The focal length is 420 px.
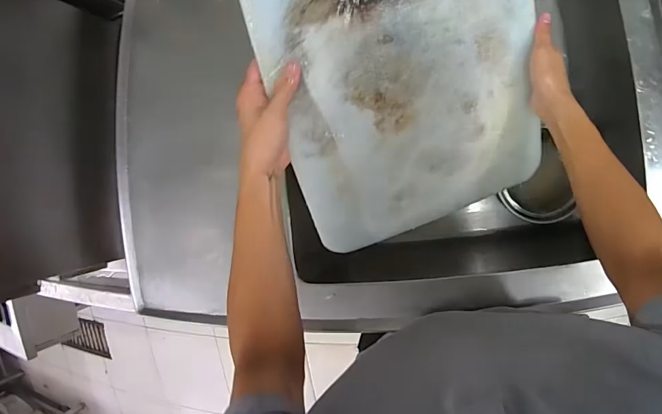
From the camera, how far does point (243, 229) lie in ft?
1.509

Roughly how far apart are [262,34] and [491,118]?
1.013 feet

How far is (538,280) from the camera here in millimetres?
515

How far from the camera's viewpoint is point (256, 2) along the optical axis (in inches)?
15.03

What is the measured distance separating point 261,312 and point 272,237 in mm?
83

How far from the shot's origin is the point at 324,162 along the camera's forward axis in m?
0.495

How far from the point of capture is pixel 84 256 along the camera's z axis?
716 millimetres

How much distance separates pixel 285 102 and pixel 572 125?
1.070ft

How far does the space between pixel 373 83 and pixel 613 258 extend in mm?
331

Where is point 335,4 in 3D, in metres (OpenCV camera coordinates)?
(-0.001, -0.208, 0.399)

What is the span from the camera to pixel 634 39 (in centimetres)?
44.2

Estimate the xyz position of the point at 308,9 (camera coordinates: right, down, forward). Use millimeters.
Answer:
(-30, -200, 397)

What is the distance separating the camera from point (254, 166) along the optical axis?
0.453 m

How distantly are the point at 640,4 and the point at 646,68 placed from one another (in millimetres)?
104

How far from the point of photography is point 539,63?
43.8 centimetres

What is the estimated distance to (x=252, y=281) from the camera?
44.3 centimetres

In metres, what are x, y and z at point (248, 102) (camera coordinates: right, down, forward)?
(-0.091, -0.109, 0.435)
